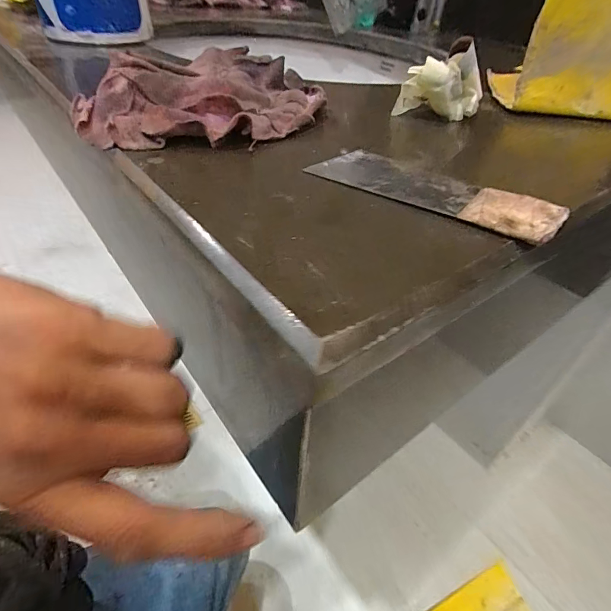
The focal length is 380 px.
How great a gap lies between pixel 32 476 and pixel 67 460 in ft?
0.034

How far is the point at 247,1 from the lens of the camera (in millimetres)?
748

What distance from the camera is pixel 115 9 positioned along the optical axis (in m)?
0.347

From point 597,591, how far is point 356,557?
47.2 cm

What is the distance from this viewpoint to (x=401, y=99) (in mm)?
239

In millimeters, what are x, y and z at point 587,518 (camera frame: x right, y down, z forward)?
(625, 471, 851)

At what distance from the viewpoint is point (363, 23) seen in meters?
0.603

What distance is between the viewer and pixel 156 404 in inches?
5.95

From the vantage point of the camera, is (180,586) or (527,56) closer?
(527,56)

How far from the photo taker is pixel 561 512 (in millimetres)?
863

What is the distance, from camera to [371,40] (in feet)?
1.869

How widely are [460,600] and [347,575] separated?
0.637 meters

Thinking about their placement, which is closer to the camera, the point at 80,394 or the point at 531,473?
the point at 80,394

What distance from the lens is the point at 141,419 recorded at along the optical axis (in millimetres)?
147

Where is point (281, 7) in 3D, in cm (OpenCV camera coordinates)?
(-4.7, -58.7, 75.7)

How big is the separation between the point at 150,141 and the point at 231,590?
23.63 inches

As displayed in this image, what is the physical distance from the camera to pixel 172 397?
155 millimetres

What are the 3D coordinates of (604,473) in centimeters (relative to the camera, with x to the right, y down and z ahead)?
(70.5, 39.7, 90.6)

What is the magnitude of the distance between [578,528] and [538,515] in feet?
0.254

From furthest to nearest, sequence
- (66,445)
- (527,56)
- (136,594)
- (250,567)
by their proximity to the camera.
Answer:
(250,567) > (136,594) > (527,56) > (66,445)

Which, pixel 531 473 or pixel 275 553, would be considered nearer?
pixel 275 553

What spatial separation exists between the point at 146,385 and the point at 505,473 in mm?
1014

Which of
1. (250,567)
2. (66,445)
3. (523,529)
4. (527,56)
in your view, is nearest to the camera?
(66,445)
